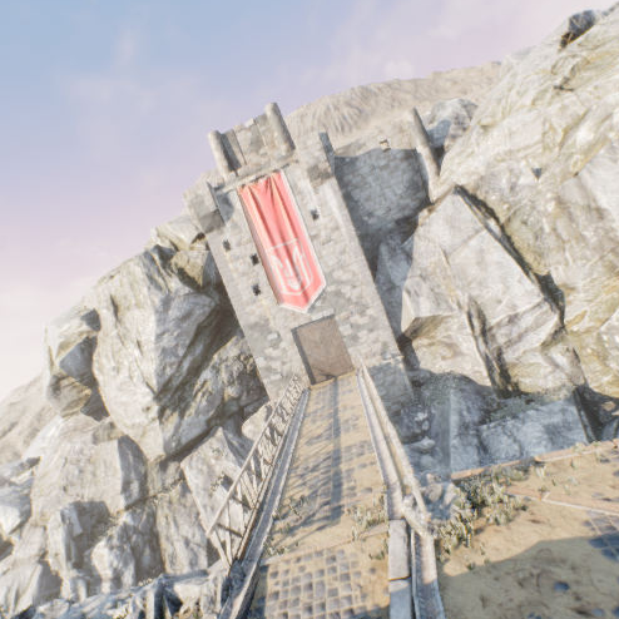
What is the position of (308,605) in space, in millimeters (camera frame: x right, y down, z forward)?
(-19, 5423, 6878)

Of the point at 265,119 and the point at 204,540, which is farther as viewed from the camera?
the point at 265,119

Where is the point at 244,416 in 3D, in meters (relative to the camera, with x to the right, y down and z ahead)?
(-4.80, 7.91, 28.53)

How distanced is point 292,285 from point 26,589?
82.9 ft

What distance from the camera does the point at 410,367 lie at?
86.3ft

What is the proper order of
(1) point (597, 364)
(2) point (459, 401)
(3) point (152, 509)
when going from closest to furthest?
(1) point (597, 364) < (2) point (459, 401) < (3) point (152, 509)

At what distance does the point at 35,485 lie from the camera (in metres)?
28.3

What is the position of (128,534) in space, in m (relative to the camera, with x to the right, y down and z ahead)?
(-11.66, 14.45, 23.74)

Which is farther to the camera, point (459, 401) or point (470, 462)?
point (459, 401)

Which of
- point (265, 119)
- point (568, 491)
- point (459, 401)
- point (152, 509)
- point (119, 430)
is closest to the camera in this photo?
point (568, 491)

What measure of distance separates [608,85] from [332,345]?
19.0 metres

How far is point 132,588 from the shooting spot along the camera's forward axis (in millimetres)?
8752

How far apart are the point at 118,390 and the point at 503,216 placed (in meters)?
27.6

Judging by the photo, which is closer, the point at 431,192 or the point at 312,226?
the point at 312,226

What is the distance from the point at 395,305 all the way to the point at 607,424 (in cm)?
1251

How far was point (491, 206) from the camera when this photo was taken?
25.3 m

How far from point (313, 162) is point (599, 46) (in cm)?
1607

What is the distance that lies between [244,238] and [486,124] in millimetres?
16367

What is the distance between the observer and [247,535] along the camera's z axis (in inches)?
369

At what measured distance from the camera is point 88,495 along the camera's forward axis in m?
26.2

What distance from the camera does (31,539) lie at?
81.1ft

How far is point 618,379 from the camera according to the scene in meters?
19.0

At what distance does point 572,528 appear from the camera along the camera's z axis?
21.6 ft
